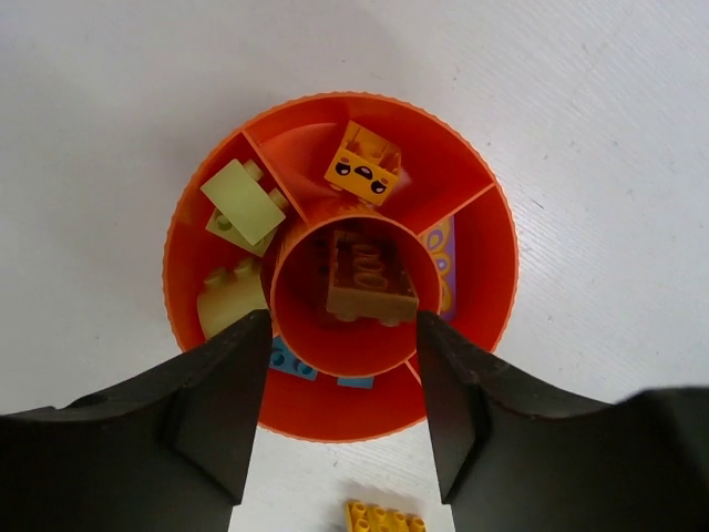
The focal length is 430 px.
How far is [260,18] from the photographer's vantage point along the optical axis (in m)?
0.24

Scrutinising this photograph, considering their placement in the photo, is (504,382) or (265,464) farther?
(265,464)

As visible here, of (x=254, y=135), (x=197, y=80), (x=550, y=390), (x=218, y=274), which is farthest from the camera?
(x=197, y=80)

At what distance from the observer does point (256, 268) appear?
0.21 m

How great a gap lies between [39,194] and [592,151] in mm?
335

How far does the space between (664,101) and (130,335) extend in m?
0.37

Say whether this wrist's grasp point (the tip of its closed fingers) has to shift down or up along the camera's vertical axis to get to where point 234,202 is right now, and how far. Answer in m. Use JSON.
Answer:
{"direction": "up", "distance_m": 0.045}

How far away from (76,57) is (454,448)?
266mm

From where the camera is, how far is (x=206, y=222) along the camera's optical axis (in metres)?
0.21

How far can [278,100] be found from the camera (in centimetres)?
24.7

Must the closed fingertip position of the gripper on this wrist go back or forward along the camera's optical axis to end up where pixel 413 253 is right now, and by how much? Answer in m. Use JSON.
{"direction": "forward", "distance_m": 0.020}

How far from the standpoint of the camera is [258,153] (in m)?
0.16

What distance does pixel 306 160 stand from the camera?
0.768ft

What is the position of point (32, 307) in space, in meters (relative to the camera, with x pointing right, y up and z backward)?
(-0.192, -0.021, -0.253)

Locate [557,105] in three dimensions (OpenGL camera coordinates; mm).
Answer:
(126, 105, -270)

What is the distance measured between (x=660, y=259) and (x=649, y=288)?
0.02 m

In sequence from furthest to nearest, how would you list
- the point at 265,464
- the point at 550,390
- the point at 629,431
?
the point at 265,464 → the point at 550,390 → the point at 629,431

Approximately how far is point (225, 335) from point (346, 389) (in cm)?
12.5

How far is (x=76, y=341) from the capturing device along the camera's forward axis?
0.856 feet

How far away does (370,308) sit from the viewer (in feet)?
0.51

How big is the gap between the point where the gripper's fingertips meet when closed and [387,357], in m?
0.03

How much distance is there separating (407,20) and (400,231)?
0.509ft

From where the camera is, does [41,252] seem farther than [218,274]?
Yes

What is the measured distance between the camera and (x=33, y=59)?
0.23 metres

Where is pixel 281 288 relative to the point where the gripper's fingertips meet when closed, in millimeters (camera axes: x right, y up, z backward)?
(-24, 10, -24)

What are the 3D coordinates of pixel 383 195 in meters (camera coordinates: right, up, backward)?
(0.013, 0.037, -0.209)

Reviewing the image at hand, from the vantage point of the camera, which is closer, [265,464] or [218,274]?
[218,274]
